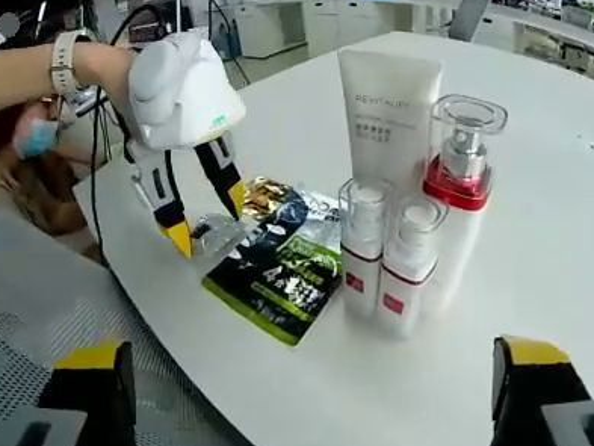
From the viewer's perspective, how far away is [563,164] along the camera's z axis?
1.087ft

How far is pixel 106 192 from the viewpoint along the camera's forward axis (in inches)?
17.24

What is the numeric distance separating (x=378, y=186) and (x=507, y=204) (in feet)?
0.753

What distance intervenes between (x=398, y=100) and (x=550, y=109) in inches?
22.03

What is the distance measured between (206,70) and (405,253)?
160mm

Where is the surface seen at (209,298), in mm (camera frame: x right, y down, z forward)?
(-79, 69, 276)

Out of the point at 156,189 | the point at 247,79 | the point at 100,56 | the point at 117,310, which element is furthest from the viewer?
the point at 247,79

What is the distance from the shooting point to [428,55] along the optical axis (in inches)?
28.60

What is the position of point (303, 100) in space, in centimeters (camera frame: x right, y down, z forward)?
(1.0, -23.0, 56.9)

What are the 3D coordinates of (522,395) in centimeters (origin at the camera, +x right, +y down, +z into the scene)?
(6.0, 4.9, 6.1)

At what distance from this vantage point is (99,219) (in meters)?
0.389

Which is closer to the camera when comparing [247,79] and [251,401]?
[251,401]

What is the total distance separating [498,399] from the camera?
0.072m

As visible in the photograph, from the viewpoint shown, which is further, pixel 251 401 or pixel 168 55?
pixel 251 401

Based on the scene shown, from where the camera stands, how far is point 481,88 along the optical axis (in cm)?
53.7

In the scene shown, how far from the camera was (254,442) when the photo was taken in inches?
7.06

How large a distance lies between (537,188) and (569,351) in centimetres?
21.6

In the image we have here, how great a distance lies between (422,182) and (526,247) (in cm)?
18.6

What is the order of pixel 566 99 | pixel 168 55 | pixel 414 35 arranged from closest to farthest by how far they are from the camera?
1. pixel 168 55
2. pixel 566 99
3. pixel 414 35

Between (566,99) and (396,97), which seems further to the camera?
(566,99)

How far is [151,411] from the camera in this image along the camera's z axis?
20.0 cm

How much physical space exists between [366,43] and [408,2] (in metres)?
1.681

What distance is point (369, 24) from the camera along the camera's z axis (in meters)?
2.252
